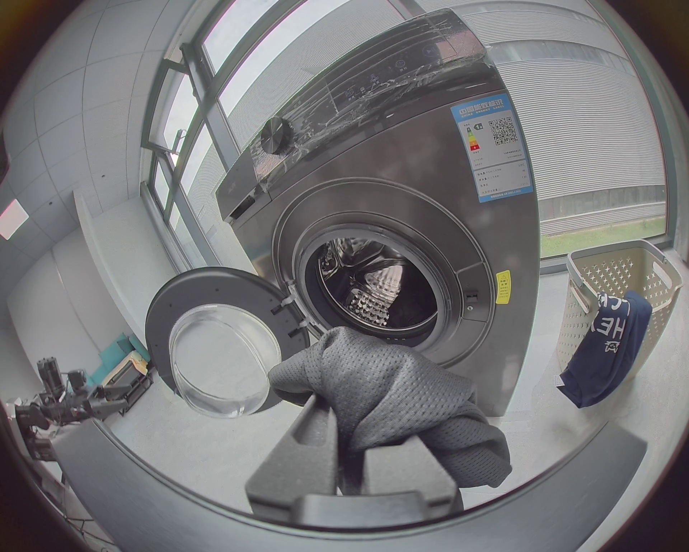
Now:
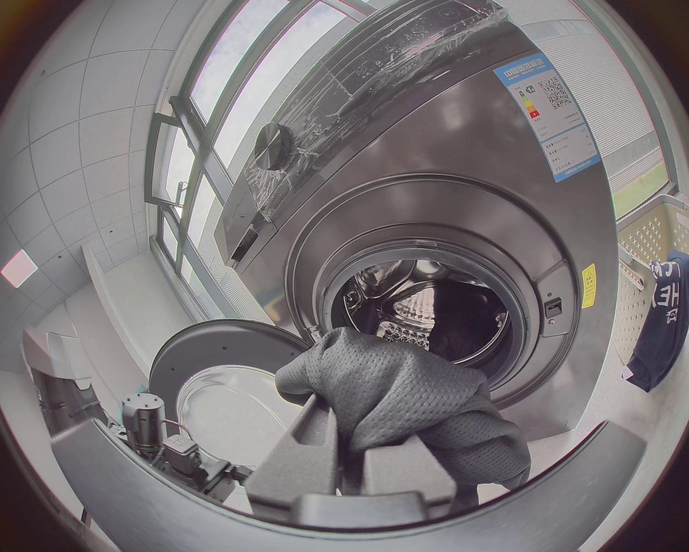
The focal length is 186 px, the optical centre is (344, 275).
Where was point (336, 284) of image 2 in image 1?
[311, 248]
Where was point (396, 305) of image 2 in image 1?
[367, 276]
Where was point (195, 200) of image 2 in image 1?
[192, 149]
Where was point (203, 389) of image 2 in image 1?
[195, 323]
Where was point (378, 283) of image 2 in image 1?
[354, 253]
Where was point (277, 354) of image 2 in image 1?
[260, 300]
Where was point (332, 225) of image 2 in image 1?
[314, 203]
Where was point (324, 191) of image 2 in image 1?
[311, 177]
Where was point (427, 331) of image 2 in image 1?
[389, 303]
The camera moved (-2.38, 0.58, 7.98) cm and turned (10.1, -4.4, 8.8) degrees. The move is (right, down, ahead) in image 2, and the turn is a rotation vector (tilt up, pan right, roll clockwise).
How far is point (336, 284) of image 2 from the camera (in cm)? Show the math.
Same point in image 1: (311, 248)
Lens distortion: small
Corrected for the turn = (311, 248) rotated by (-10.1, 4.4, -8.8) degrees = (325, 285)
Parallax in x = 325 - 336 = -11 px
Pixels from centre = 325 - 344 = -19 px
Depth = (focal length × move right - pixels from centre × move ahead) / parallax = (186 × (-2.38) - (-19) × 7.98) / (-11) = (-442.68 - (-151.62)) / (-11) = -291.06 / (-11) = 26.5 cm
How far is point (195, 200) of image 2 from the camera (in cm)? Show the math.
Same point in image 1: (192, 149)
Lens distortion: too large to triangulate
Estimated depth ≈ 163.2 cm
